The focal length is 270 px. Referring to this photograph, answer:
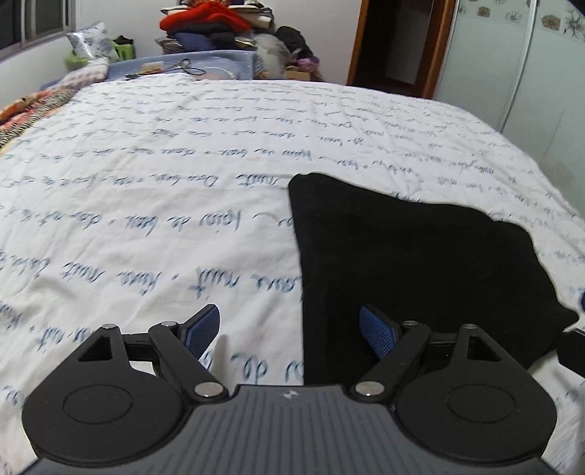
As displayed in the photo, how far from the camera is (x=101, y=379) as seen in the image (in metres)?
0.05

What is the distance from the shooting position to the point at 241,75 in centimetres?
107.3

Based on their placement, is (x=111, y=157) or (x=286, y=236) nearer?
(x=286, y=236)

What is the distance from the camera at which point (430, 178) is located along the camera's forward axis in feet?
1.15

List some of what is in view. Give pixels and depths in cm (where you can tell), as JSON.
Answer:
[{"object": "pale wardrobe", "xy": [519, 61]}, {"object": "dark doorway", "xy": [398, 40], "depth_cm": 294.2}, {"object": "red garment", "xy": [205, 18], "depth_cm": 143.4}, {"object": "bed", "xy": [146, 182], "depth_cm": 27.7}, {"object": "light blue blanket", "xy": [205, 65]}]

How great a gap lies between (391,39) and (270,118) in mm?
4168

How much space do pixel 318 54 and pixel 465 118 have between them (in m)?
2.25

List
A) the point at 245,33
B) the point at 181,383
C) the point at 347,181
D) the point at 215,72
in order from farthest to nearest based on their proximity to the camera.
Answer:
the point at 245,33, the point at 215,72, the point at 347,181, the point at 181,383

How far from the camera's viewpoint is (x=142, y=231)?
0.23 meters

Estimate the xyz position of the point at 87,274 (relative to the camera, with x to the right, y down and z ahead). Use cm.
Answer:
(-17.4, 2.7, 18.6)

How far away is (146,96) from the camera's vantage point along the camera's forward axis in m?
0.53

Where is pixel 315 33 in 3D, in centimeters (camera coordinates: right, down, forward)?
(24.8, -205.2, 206.8)

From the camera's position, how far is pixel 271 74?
1876 millimetres

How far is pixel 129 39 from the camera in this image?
6.170 ft

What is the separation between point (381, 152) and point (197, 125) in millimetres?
297

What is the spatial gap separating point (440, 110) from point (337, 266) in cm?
70.3

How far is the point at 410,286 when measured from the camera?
0.20m

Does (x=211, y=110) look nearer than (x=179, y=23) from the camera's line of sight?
Yes
